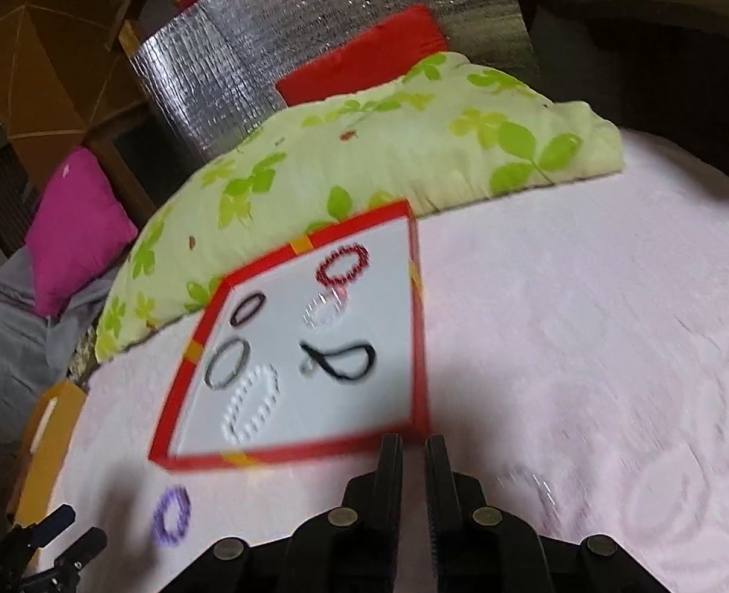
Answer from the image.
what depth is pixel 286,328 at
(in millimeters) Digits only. 362
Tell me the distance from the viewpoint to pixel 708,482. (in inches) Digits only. 4.5
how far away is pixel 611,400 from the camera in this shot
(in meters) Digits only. 0.180
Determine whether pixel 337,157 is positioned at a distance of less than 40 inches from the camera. Yes.
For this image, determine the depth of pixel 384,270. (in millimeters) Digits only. 357
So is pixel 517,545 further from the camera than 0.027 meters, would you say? Yes.
